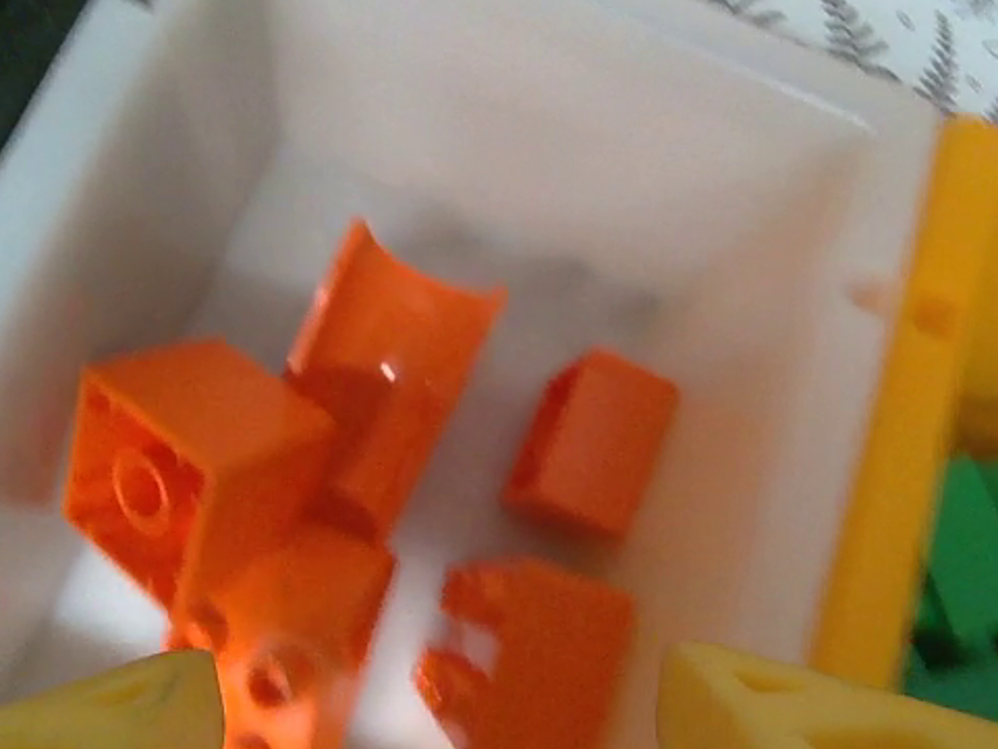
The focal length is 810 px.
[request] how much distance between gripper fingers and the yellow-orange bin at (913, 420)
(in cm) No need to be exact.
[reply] 7
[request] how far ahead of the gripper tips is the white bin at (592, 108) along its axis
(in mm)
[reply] 75
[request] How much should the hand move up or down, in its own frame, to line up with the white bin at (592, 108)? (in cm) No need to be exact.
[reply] up 5
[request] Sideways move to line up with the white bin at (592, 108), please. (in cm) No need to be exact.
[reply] right 3
